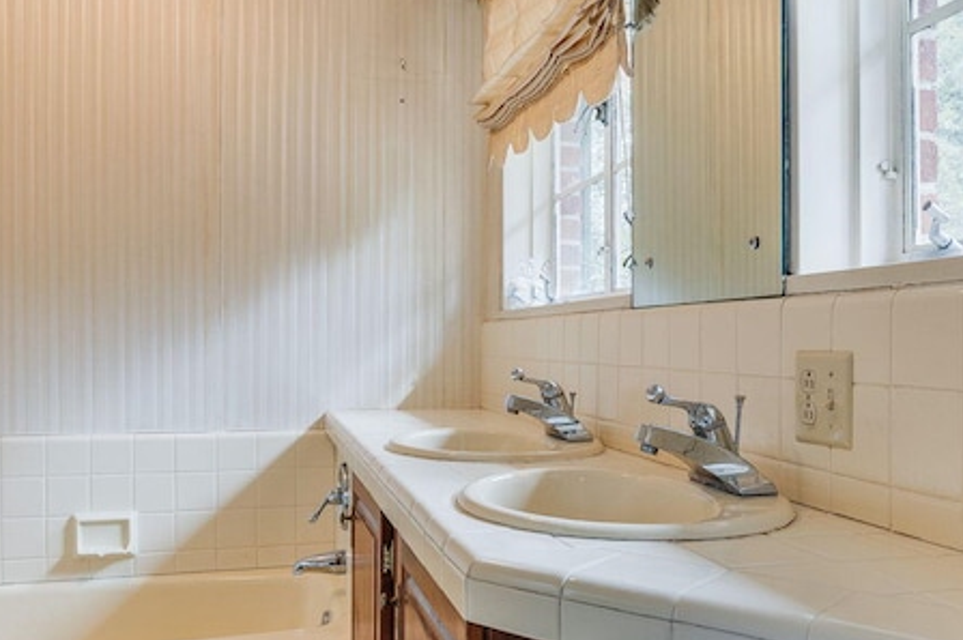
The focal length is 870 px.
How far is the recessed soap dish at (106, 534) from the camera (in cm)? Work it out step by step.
Endpoints: (69, 536), (136, 536)
Actual size ~ 19.7 cm
Size in the image = 136 - 69 = 67 px
Distance from the camera = focal length * actual size / size in the image = 870 * 19.7 / 67 = 255.8 cm
